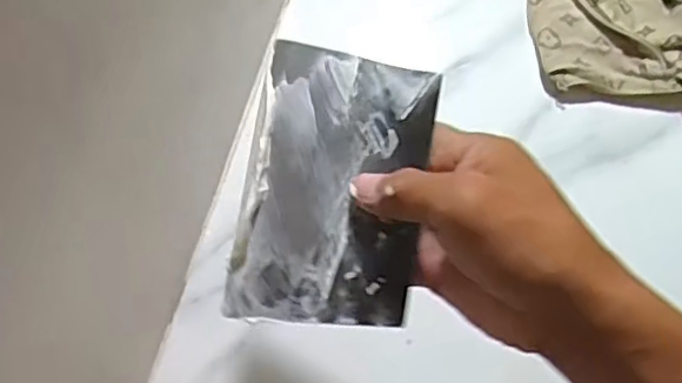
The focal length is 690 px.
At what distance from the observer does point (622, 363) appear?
10.96 inches

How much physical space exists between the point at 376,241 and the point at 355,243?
0.035 feet

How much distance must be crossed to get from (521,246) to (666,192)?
0.908ft

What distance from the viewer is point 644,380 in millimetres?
276

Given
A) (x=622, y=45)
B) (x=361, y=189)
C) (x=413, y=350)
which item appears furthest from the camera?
(x=622, y=45)

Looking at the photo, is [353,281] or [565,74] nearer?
[353,281]

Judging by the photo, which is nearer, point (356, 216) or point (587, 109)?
point (356, 216)

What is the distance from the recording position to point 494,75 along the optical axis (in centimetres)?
54.2

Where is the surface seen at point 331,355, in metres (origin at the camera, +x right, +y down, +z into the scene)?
(-0.007, 0.112, 0.471)

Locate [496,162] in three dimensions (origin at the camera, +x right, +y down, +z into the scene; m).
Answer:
(0.069, -0.013, 0.306)

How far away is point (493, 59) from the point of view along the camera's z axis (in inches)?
21.40

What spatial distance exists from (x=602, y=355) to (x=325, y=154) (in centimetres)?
15.6

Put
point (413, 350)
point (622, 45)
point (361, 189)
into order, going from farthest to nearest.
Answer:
1. point (622, 45)
2. point (413, 350)
3. point (361, 189)

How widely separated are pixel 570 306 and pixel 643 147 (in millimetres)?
271

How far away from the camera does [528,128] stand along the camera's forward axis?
529 millimetres

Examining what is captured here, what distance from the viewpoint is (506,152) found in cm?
31.0

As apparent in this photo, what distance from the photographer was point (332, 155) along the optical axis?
34.2cm

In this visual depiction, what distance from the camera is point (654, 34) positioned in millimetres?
524

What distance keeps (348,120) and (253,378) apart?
0.21 m

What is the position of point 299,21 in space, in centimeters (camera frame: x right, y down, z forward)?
(-3.4, -13.8, 56.1)

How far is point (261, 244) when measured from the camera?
0.35m

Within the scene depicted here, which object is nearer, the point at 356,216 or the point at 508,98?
the point at 356,216

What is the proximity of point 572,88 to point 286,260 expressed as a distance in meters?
0.28
